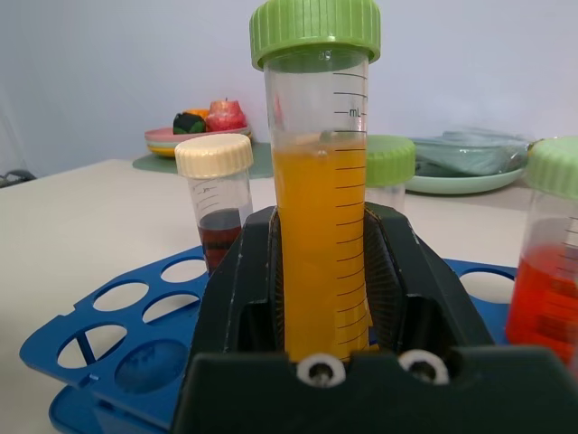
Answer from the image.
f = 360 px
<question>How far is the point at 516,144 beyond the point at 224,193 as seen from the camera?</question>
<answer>The point at 516,144 is 21.4 cm farther back.</answer>
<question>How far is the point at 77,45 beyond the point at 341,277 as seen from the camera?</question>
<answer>The point at 77,45 is 75.4 cm farther back.</answer>
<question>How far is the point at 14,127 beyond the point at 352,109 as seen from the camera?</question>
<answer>The point at 14,127 is 107.7 cm farther back.</answer>
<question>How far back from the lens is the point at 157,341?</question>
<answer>Roughly 14.7 cm from the viewpoint.</answer>
